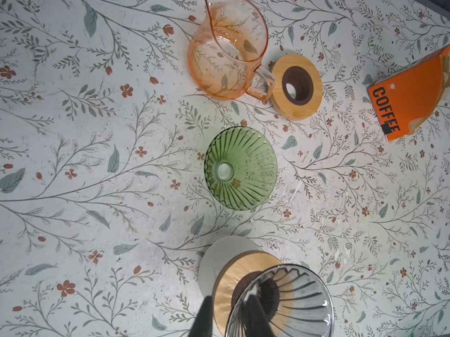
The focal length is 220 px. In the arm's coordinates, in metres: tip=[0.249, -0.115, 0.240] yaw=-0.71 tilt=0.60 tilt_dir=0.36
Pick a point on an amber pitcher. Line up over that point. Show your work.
Amber pitcher: at (236, 14)
Spot straight below the gripper: (176, 232)
Offset right in the picture ≈ 0.067 m
Offset up in the picture ≈ 0.271 m
Picture right, in the arm's axes = (cos(yaw), sin(yaw)) = (cos(-0.71), sin(-0.71)) = (0.758, -0.652)
Picture up, in the arm's axes = (-sin(yaw), cos(yaw)) = (0.652, 0.758)
Move = offset right × picture right + offset up × picture up = 0.067 × (0.758, -0.652) + 0.271 × (0.652, 0.758) = (0.227, 0.162) m
Goal = tip + move = (0.249, -0.115) + (0.227, 0.162) = (0.476, 0.047) m
Length of the move = √(0.227² + 0.162²) = 0.279 m
Already lined up (within 0.02 m)? 0.279 ≥ 0.02, so no
